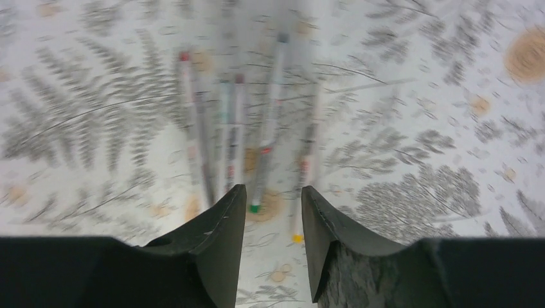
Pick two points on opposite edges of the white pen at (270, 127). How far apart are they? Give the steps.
Real size ≈ 13.6 cm
Edges: (257, 211), (285, 32)
Size in the image = √((285 - 257)² + (211 - 32)²) = 181 px
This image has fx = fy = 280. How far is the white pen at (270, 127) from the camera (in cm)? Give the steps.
Depth = focal length × real size / size in the image = 280 × 13.6 / 181 = 21.0 cm
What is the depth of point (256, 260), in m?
0.238
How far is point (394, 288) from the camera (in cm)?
4.2
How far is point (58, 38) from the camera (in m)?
0.194
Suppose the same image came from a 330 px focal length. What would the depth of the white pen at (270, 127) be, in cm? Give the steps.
Depth = focal length × real size / size in the image = 330 × 13.6 / 181 = 24.8 cm
